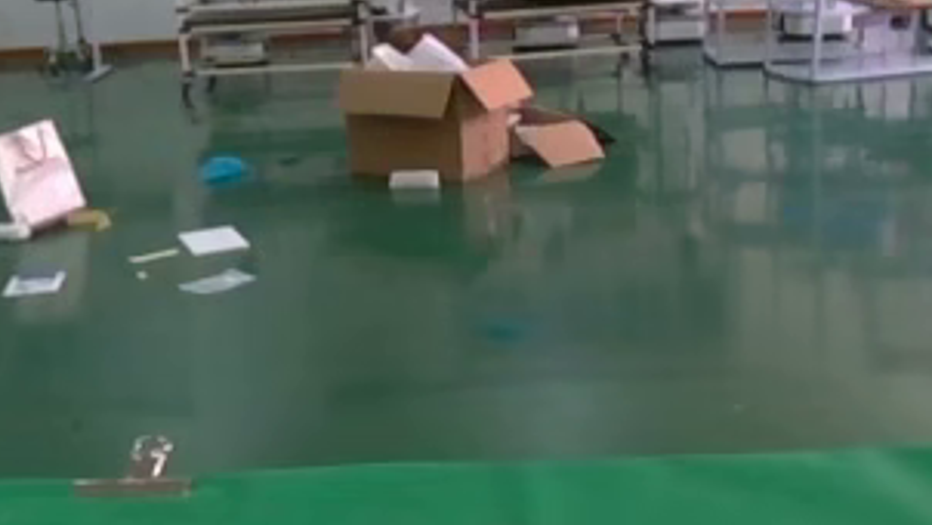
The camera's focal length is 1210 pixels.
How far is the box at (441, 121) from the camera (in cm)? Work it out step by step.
True size ≈ 57.7 cm
Edges: (348, 126), (508, 119)
Size in pixels = √((508 - 348)² + (126 - 119)²) = 160 px
Depth = focal length · true size / size in pixels = 1210 · 57.7 / 160 = 436.4 cm
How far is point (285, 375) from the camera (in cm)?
295.6
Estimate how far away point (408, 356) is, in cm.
305.2
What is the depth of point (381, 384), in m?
2.89
